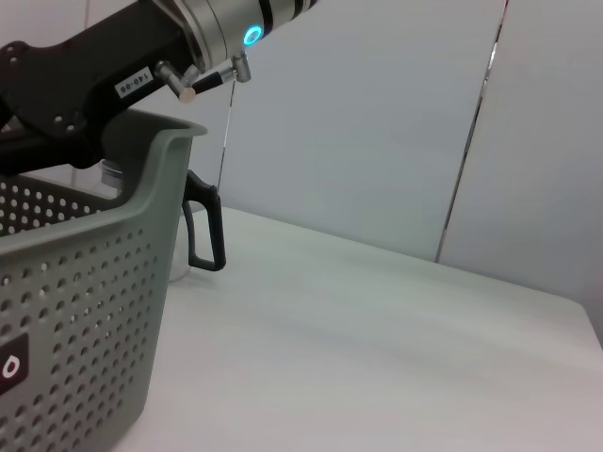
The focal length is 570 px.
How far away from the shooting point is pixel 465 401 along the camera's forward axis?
482 millimetres

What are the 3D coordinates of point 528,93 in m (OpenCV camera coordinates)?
(0.330, -0.193, 0.820)

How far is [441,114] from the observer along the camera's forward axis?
0.86 meters

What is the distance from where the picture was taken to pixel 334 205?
3.067 ft

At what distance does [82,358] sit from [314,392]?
0.22 meters

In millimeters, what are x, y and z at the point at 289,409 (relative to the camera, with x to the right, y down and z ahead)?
(-4, 131, 421)

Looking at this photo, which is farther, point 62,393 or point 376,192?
point 376,192

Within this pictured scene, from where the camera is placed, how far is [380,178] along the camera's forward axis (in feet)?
2.97

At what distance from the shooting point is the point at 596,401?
0.53 meters

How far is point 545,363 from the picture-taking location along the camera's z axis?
59.1cm

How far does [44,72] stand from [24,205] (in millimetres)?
151

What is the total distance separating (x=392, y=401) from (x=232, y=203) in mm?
594

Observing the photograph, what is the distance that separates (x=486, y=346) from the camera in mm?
607

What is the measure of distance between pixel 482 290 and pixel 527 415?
33.2 cm

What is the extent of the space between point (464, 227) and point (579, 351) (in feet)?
0.92

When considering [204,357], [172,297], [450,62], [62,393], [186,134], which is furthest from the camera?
[450,62]

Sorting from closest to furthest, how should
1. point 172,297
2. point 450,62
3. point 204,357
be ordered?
point 204,357, point 172,297, point 450,62

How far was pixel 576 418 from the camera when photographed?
490 mm

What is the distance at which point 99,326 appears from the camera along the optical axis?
0.28 metres

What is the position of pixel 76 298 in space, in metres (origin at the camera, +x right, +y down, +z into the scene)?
(-0.098, 0.031, 0.260)

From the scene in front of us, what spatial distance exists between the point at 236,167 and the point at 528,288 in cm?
50.1

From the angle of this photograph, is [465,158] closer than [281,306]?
No

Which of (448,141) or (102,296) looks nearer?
(102,296)
